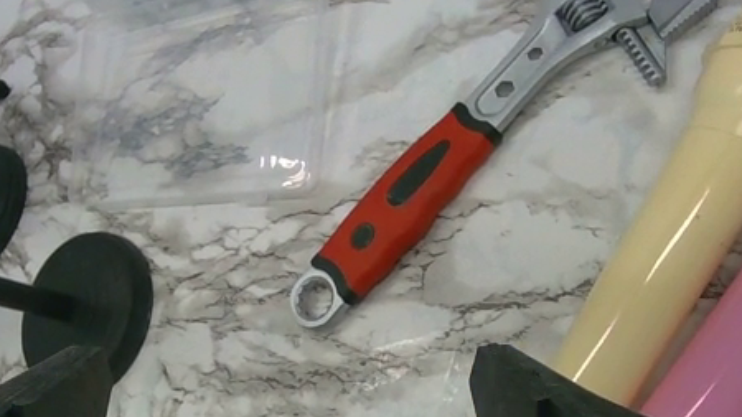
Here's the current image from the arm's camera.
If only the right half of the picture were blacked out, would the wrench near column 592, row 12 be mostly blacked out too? yes
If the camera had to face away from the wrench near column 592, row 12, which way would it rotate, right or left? left
